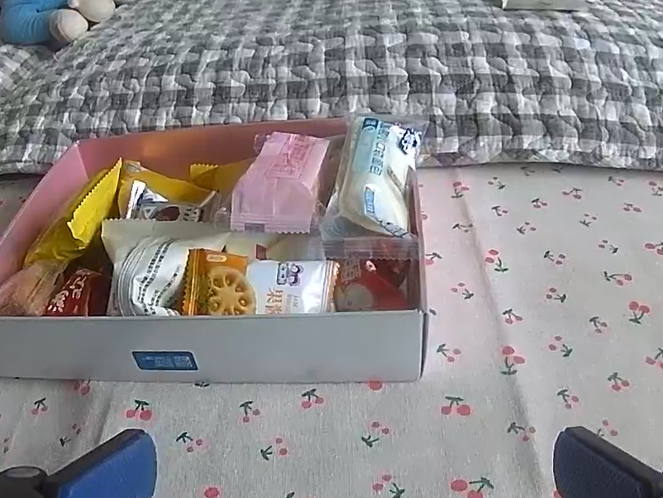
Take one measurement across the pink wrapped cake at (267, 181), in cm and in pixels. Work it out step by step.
Physical size ≈ 3.9 cm
Endpoints: (239, 177), (318, 189)
Apparent size = sqrt((318 - 239)^2 + (189 - 177)^2) = 80 px
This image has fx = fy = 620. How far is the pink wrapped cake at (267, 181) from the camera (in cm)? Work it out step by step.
Distance = focal length * physical size / apparent size = 620 * 3.9 / 80 = 30.2 cm
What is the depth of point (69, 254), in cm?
32.1
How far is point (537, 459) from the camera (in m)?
0.25
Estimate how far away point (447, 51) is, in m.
0.44
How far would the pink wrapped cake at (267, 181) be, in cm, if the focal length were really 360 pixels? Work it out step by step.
Distance = focal length * physical size / apparent size = 360 * 3.9 / 80 = 17.6 cm
